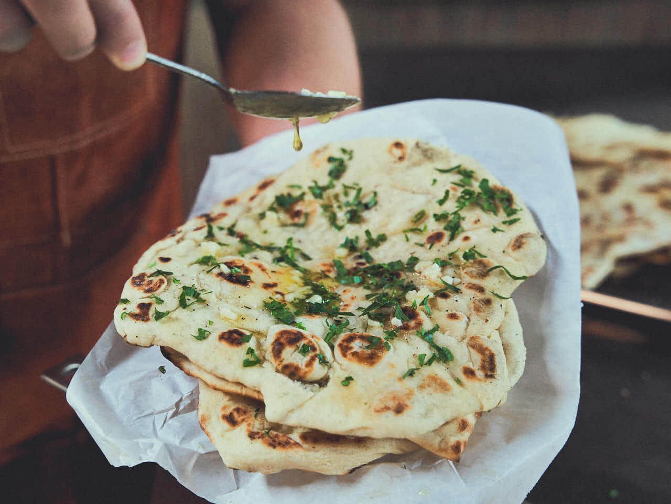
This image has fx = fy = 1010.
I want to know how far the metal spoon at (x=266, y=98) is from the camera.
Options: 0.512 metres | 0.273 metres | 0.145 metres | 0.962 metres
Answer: 0.512 metres
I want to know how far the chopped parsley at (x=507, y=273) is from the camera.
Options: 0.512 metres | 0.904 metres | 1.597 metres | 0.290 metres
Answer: 0.512 metres
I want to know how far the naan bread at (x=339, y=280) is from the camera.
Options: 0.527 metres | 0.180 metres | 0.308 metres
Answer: 0.527 metres
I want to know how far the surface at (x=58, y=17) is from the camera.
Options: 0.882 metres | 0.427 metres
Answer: 0.427 metres
